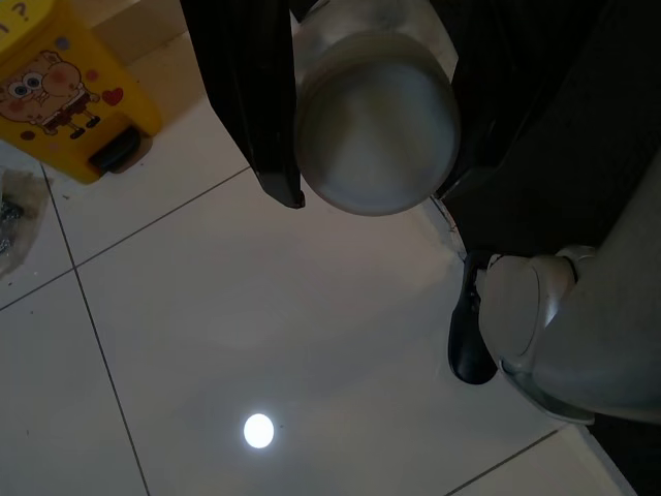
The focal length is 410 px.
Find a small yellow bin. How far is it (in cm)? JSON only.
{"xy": [67, 87], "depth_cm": 52.0}
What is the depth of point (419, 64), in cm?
7.9
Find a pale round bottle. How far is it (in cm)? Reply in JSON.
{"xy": [377, 128], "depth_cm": 8.6}
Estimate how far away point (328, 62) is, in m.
0.081
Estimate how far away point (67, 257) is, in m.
0.672
